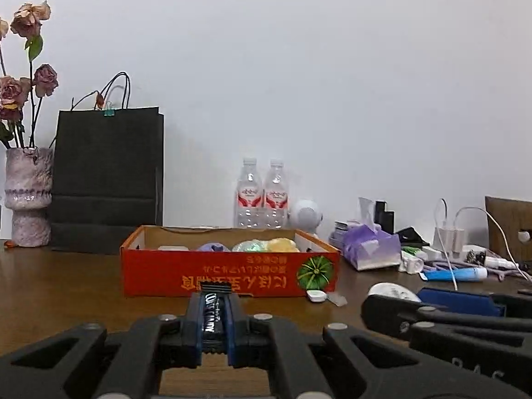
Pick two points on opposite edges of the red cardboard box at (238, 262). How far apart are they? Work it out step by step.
Actual size ≈ 32.4 cm
Edges: (121, 260), (338, 265)
Apparent size = √((338 - 121)² + (265 - 260)²) = 217 px
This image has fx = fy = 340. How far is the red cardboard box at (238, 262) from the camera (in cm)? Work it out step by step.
Depth = focal length · actual size / apparent size = 340 · 32.4 / 217 = 50.8 cm
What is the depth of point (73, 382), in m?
0.066
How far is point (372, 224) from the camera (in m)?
0.663
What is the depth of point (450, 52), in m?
0.821
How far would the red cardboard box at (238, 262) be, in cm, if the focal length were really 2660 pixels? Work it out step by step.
Depth = focal length · actual size / apparent size = 2660 · 32.4 / 217 = 397.2 cm
